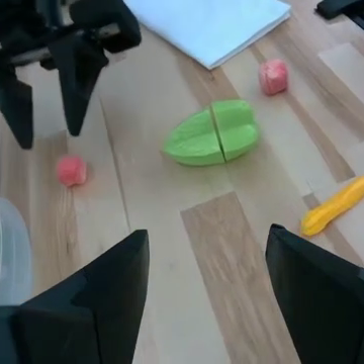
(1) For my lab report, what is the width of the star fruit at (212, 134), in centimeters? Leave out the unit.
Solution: 4.4
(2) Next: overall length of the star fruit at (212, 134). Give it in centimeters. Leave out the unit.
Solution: 7.2
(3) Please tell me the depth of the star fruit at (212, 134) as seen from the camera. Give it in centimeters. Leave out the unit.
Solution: 25.1
